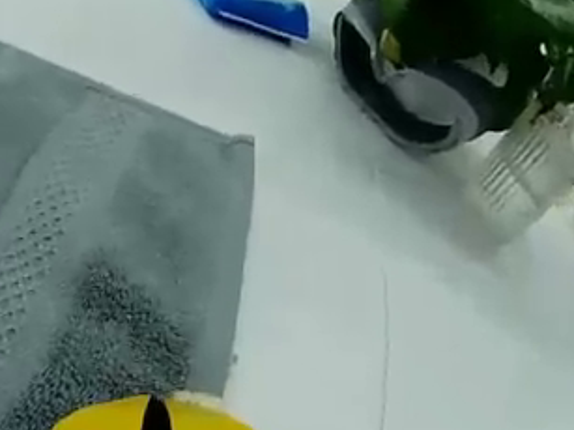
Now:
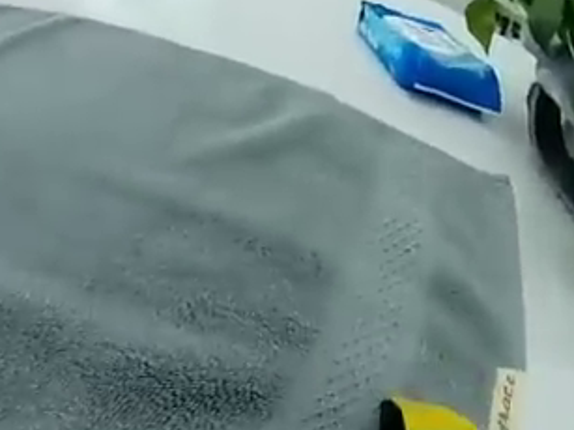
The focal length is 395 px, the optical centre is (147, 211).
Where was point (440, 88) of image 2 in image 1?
[248, 18]
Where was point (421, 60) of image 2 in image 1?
out of view
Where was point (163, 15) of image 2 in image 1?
out of view
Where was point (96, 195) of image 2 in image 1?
out of view
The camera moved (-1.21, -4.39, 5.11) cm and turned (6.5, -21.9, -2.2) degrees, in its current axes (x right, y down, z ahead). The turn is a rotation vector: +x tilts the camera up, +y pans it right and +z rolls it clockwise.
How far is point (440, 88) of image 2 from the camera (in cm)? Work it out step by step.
Match in image 1: (248, 18)
Lens distortion: too large to triangulate
Estimated depth ≈ 24.5 cm
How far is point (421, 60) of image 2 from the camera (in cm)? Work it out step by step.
Match in image 1: out of view, so can't triangulate
Estimated depth ≈ 24.4 cm
